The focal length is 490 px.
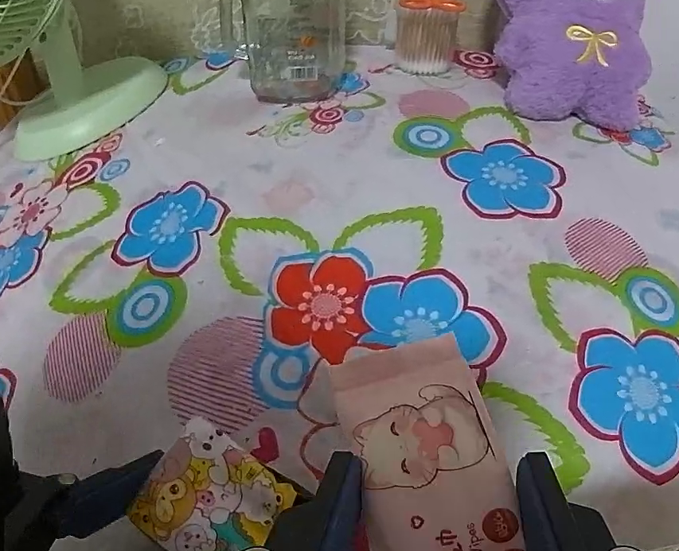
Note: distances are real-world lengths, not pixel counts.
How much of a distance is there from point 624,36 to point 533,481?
14.96 inches

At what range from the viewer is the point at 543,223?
10.94 inches

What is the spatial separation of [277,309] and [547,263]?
0.15 meters

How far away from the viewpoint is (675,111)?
469mm

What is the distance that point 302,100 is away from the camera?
39.2 centimetres

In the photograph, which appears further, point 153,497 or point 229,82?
point 229,82

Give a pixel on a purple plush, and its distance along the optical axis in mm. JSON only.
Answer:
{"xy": [570, 30], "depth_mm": 321}

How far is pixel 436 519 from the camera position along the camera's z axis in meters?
0.10

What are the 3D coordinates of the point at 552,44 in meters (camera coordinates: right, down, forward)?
(0.155, -0.188, 0.328)

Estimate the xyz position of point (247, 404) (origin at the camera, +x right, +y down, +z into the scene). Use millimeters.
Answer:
(-42, 56, 211)

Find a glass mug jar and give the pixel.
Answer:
(291, 30)

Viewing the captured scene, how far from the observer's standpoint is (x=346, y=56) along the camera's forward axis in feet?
1.51

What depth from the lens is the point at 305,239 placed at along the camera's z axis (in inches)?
10.99

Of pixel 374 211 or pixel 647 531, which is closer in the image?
pixel 647 531

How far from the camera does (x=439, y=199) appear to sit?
0.30 meters

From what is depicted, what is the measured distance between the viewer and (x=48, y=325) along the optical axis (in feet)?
0.84

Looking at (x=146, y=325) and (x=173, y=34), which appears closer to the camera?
(x=146, y=325)

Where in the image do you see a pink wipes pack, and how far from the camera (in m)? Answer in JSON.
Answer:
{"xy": [435, 459], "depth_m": 0.113}

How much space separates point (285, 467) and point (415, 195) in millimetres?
182

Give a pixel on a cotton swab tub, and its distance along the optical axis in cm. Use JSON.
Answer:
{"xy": [427, 38], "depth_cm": 39.7}

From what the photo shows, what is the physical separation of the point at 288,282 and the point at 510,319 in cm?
11.6
